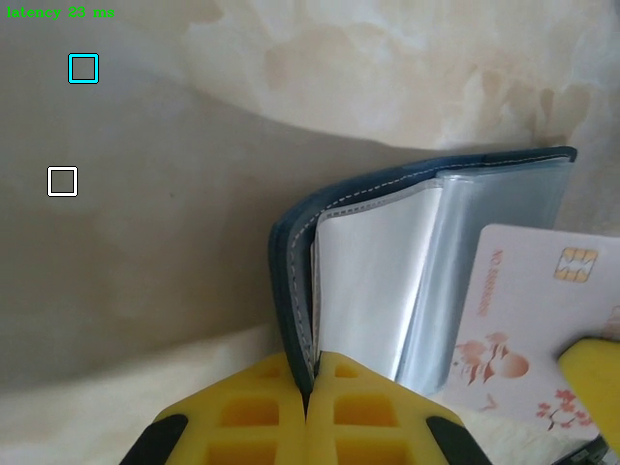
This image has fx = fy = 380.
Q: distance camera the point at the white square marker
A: around 70 millimetres
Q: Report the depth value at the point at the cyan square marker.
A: around 65 millimetres
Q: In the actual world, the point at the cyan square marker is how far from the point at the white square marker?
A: around 21 millimetres
